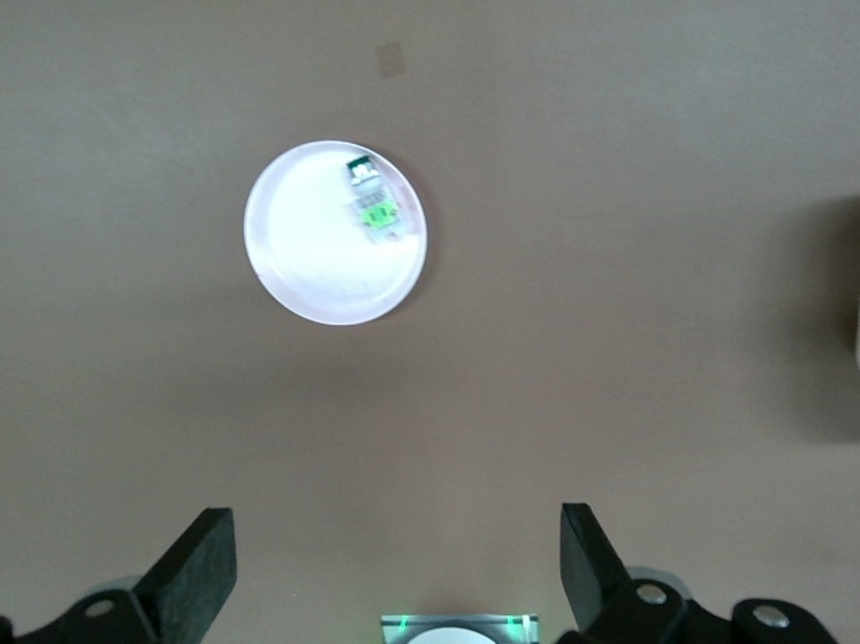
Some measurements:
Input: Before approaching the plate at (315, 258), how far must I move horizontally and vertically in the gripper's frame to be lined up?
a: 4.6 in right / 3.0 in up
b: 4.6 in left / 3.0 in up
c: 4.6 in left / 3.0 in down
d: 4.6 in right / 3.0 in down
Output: b
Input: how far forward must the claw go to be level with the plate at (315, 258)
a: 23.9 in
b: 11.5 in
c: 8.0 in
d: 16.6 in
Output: d
